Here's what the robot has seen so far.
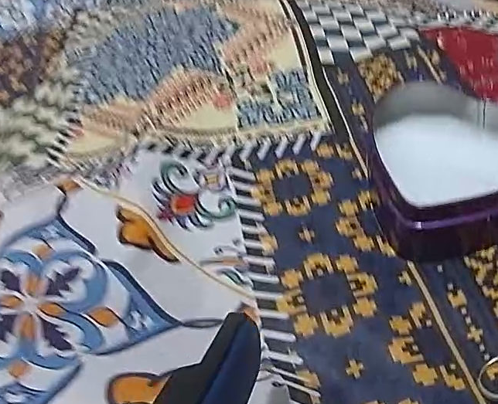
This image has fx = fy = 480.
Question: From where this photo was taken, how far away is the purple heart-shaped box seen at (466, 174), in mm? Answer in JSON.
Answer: {"answer_mm": 209}

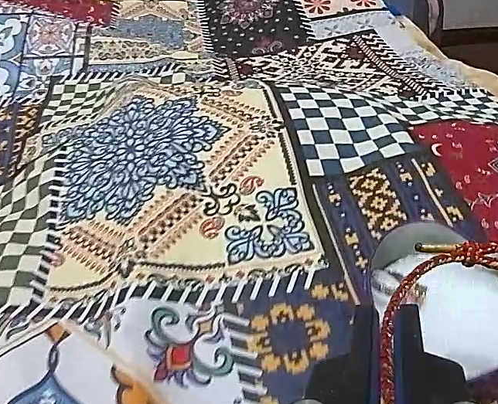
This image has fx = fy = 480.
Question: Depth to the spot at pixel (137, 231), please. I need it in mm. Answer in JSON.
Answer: {"answer_mm": 278}

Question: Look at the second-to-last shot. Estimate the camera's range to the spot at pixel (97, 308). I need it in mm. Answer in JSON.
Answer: {"answer_mm": 185}

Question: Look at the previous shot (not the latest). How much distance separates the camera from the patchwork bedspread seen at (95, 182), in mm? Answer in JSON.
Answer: {"answer_mm": 253}

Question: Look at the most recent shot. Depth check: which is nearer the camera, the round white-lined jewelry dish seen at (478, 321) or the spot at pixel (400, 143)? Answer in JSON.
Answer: {"answer": "round white-lined jewelry dish seen at (478, 321)"}

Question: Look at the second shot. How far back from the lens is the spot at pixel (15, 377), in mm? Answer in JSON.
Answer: {"answer_mm": 199}

